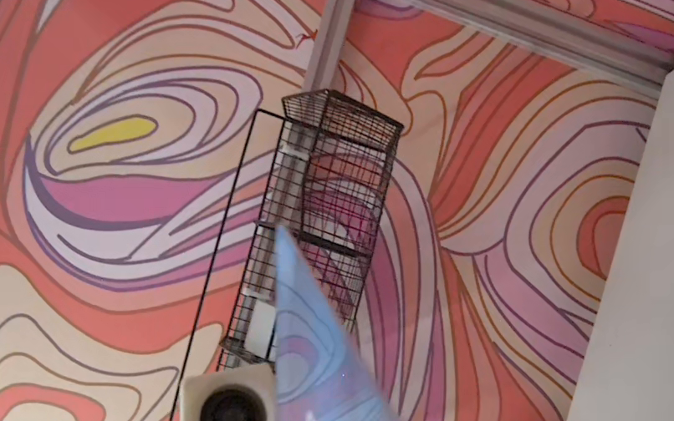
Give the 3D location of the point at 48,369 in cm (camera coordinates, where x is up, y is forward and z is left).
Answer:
(-17.6, 66.2, 32.8)

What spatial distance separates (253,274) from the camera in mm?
639

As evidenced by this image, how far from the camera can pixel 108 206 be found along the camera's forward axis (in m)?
0.686

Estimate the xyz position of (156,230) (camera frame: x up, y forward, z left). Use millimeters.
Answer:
(-28, 680, 204)

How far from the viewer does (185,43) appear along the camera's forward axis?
0.709 metres

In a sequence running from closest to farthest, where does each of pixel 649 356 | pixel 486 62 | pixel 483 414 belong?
pixel 649 356
pixel 483 414
pixel 486 62

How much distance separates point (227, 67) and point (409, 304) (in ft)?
1.088

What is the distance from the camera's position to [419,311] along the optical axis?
25.99 inches

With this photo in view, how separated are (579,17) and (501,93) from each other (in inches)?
4.55

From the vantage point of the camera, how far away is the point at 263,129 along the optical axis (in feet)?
2.274

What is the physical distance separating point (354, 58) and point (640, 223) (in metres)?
0.367

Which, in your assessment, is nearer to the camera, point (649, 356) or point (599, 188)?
point (649, 356)

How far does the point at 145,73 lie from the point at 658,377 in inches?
24.28

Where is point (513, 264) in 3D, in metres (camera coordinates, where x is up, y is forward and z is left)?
(-0.063, 0.663, -0.215)

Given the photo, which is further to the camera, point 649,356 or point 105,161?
point 105,161

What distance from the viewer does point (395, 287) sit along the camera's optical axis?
665 mm

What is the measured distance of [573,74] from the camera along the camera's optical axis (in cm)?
69.3

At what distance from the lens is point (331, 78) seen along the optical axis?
68.0 cm

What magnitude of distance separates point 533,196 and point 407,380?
0.258 meters

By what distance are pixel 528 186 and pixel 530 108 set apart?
0.288 ft

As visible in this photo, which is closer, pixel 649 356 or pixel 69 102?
pixel 649 356

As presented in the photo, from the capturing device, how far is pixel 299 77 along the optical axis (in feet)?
2.291

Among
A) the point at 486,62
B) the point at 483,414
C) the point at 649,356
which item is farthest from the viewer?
the point at 486,62
